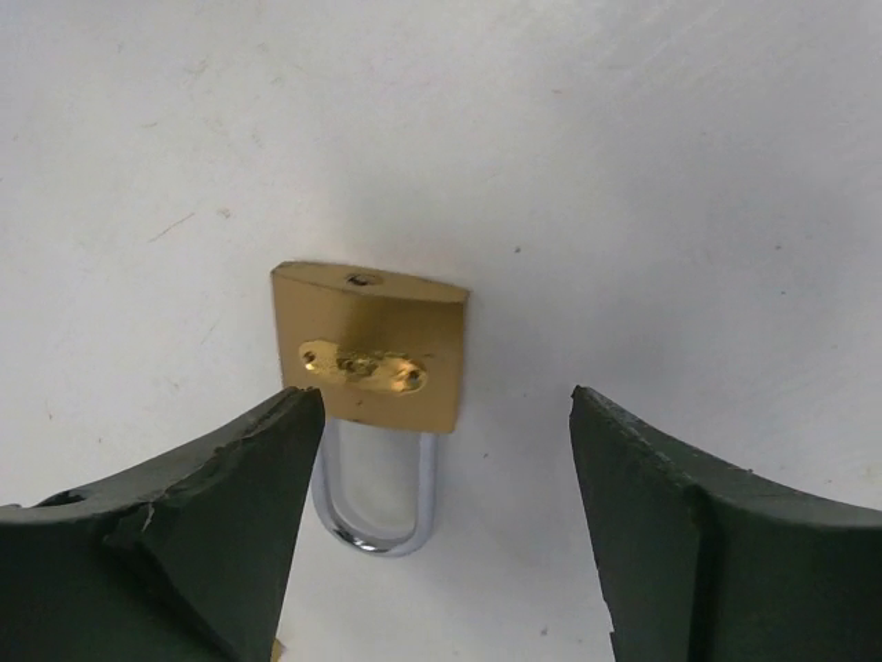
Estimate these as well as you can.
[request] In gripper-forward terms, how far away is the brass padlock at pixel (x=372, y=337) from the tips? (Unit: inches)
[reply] 0.6
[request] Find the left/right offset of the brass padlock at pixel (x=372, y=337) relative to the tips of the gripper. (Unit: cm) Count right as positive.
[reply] -1.9
